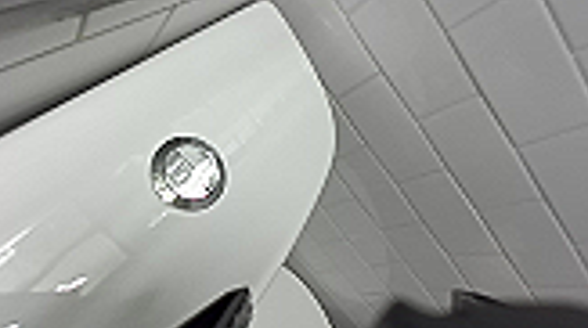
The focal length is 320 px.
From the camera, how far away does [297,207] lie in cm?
29.6

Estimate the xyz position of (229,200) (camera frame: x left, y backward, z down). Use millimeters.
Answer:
(51, -254, 29)

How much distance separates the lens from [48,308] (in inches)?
6.94

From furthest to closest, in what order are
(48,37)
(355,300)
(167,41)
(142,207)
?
1. (355,300)
2. (167,41)
3. (142,207)
4. (48,37)

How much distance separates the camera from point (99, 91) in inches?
9.27

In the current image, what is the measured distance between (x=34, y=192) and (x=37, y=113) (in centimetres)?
6.8

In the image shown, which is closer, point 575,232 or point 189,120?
point 189,120

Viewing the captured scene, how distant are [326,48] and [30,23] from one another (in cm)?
30.7

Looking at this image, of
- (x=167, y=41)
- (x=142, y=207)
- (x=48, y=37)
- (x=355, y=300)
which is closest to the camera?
(x=48, y=37)

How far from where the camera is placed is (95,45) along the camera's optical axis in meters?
0.207

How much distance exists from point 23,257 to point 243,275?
0.449 feet

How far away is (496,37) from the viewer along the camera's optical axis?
0.308 meters

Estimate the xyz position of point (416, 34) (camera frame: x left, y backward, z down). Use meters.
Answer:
(-0.127, -0.341, -0.134)

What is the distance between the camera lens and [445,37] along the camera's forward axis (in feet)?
1.077

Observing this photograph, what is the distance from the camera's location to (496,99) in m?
0.334

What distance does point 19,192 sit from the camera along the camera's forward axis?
0.614ft

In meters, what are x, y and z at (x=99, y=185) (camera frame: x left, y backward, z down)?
(0.129, -0.211, 0.014)

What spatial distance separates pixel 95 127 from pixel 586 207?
18.44 inches

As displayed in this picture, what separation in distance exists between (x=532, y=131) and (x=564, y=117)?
2.8 centimetres

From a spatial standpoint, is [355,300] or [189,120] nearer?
[189,120]

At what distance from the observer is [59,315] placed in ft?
0.583

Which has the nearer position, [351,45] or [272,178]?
[272,178]

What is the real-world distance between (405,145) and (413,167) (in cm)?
3.4
